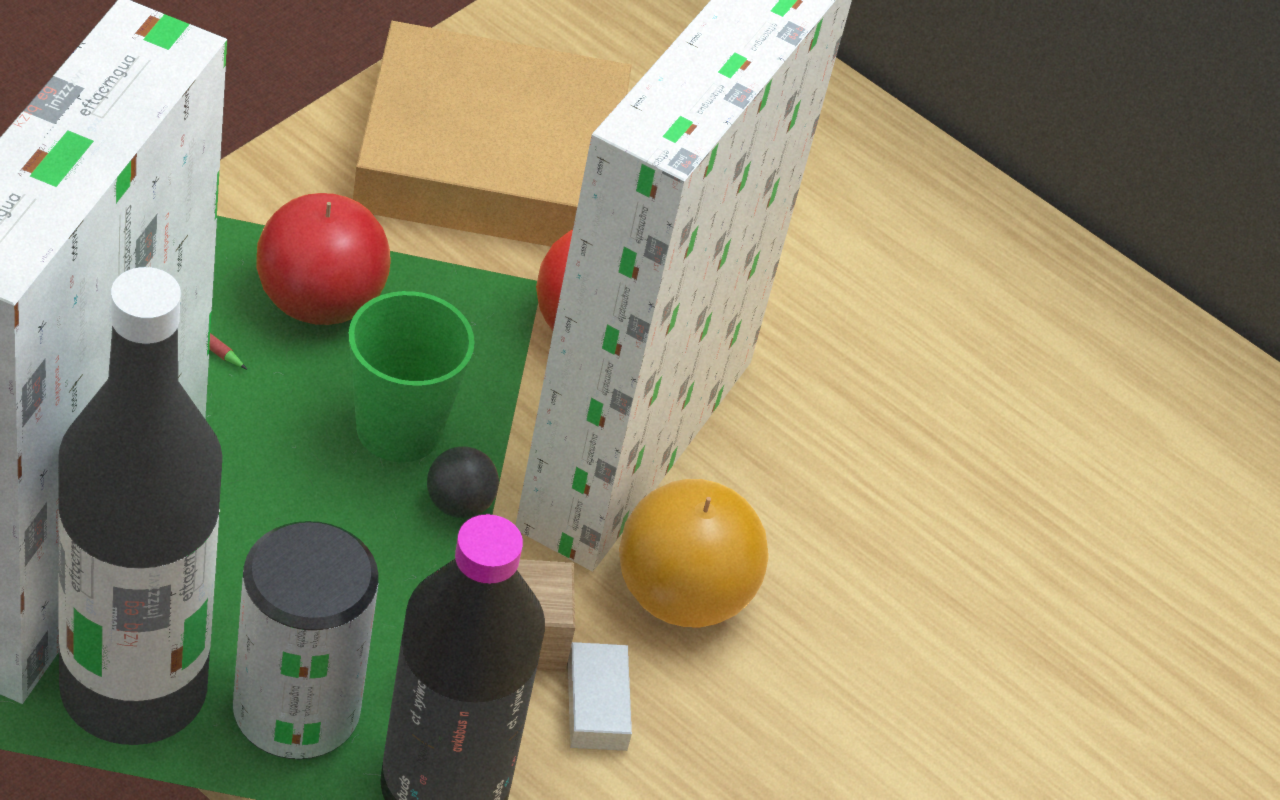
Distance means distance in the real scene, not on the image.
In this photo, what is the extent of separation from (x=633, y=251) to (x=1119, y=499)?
0.418m

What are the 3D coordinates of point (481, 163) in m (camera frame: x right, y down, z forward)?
(-0.095, -0.142, 1.688)

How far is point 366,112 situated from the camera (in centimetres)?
175.8

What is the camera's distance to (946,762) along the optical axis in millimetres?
1502

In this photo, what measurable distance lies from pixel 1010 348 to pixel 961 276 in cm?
6.2

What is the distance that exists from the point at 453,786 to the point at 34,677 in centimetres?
22.9

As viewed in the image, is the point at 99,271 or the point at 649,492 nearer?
the point at 99,271

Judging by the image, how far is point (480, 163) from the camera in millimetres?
1688

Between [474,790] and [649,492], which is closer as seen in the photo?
[474,790]

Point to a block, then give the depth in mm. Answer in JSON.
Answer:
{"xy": [599, 696], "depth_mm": 1475}

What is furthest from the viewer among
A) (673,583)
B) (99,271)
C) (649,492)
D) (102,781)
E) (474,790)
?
(102,781)

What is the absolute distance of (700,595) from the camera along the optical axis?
1.487 meters

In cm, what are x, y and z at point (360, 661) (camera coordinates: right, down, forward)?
(-14.0, 13.1, 140.0)

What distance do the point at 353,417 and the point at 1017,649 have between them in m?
0.396

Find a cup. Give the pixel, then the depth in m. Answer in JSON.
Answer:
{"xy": [408, 353], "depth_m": 1.583}

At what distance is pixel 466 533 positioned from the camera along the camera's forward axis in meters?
1.292

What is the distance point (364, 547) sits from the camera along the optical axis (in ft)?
4.542

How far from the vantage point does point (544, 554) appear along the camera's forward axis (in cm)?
155.2

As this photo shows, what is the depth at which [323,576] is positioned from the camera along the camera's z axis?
1.367m
